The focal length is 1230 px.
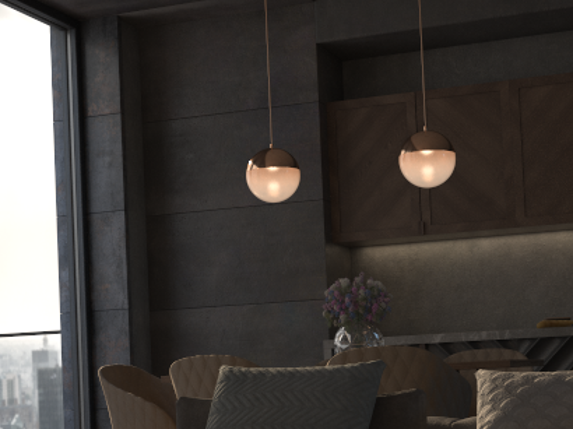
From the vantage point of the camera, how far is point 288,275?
7487mm

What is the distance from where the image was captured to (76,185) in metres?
7.64

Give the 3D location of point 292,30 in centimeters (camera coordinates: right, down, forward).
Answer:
(4, -112, 765)

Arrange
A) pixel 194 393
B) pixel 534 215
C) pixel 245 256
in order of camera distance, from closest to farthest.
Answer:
1. pixel 194 393
2. pixel 534 215
3. pixel 245 256

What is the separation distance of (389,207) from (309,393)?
4071 millimetres

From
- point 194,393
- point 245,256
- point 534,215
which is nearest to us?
point 194,393

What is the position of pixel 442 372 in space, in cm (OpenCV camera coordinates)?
(55, 56, 434)

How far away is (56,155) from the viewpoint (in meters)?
7.47

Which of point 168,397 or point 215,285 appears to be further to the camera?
point 215,285

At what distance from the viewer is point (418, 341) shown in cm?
703

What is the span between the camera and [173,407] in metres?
5.73

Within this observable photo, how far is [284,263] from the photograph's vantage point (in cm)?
751

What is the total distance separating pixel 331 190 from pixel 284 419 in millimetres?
4256

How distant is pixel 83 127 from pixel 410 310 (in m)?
2.32

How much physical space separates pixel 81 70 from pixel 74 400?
6.68 ft

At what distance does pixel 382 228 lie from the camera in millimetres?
7454

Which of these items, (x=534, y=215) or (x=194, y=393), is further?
(x=534, y=215)

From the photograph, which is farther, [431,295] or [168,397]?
[431,295]

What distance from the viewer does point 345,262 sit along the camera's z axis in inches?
306

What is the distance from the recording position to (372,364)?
3.52 m

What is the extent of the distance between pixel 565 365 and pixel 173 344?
96.3 inches

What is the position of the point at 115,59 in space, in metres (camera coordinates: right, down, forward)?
(-1.04, -0.94, 7.70)

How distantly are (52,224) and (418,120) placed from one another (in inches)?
88.9
